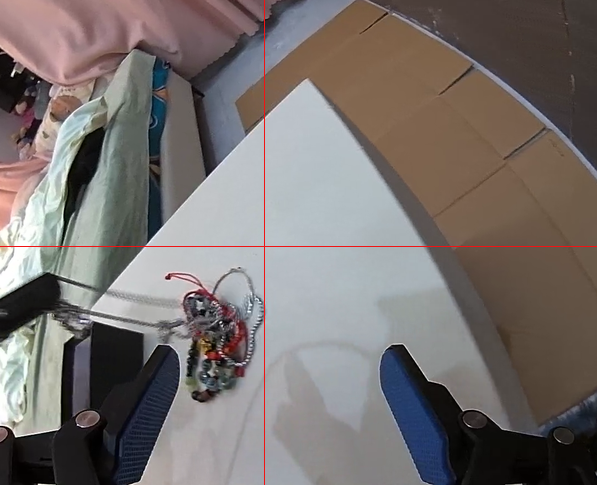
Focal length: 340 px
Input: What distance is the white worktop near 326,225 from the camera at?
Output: Roughly 209 mm
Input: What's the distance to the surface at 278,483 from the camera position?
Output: Roughly 164 mm
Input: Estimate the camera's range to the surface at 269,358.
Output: Roughly 204 mm
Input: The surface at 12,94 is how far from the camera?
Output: Roughly 1479 mm
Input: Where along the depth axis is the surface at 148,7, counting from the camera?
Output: Roughly 1116 mm
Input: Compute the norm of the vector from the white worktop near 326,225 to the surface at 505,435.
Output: Roughly 161 mm
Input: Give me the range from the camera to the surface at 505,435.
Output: Roughly 63 mm
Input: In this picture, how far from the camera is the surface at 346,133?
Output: Roughly 223 mm
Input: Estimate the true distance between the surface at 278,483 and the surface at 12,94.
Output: Roughly 2528 mm
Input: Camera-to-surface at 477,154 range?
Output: Roughly 606 mm
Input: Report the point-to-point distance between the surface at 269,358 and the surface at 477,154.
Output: Roughly 609 mm
